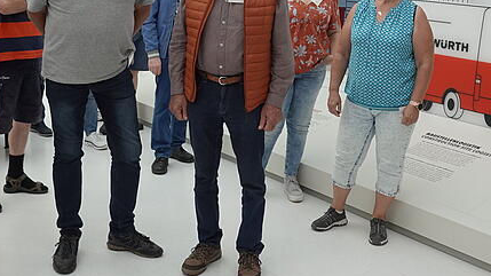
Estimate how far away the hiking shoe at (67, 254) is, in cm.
357.3
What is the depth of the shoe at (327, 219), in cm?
415.5
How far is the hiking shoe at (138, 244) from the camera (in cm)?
369.2
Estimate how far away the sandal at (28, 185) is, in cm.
462.2
